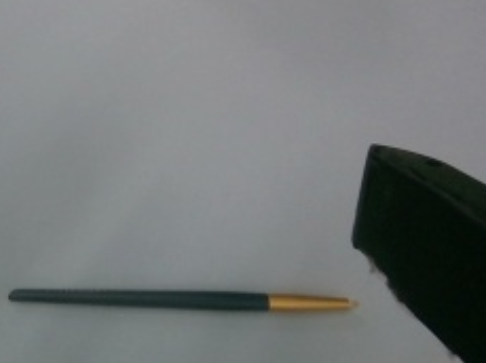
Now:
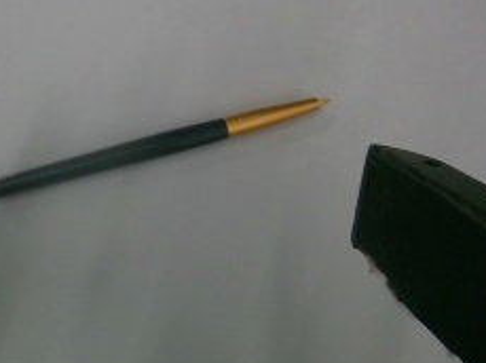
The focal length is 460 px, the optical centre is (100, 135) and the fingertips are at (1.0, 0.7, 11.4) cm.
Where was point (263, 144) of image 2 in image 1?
[297, 325]
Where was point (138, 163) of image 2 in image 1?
[187, 309]
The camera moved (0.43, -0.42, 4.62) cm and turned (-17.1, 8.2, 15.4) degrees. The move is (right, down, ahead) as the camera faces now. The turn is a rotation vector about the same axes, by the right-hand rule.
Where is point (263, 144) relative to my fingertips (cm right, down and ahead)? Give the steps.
Same point in image 1: (297, 325)
Lens distortion: small
Without the rotation = (297, 325) rotated by (17.1, -8.2, -15.4) degrees = (236, 130)
Disparity in x = 236 - 263 = -27 px
Pixels from centre = 236 - 100 = 136 px
Depth = (focal length × move right - pixels from centre × move ahead) / disparity = (460 × 0.43 - 136 × 4.62) / (-27) = (197.8 - 628.32) / (-27) = -430.52 / (-27) = 15.9 cm
Right of the camera = (x - centre x) × depth / focal length = (263 - 100) × 15.9 / 460 = 5.6 cm
Down from the camera = (y - centre y) × depth / focal length = (144 - 135) × 15.9 / 460 = 0.3 cm
Offset = (right, down, depth) - fingertips = (5.6, 0.3, 15.9) - (1.0, 0.7, 11.4) = (4.6, -0.4, 4.5) cm
Between the fingers? no
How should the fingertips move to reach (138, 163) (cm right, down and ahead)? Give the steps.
Same point in image 1: (187, 309)
Lens distortion: small, but the point shifts too little to triangulate reliably
Estimated depth ≈ 15.7 cm
Right of the camera = (x - centre x) × depth / focal length = (138 - 100) × 15.7 / 460 = 1.3 cm
Down from the camera = (y - centre y) × depth / focal length = (163 - 135) × 15.7 / 460 = 1.0 cm
Offset = (right, down, depth) - fingertips = (1.3, 1.0, 15.7) - (1.0, 0.7, 11.4) = (0.3, 0.3, 4.3) cm
Between the fingers? no
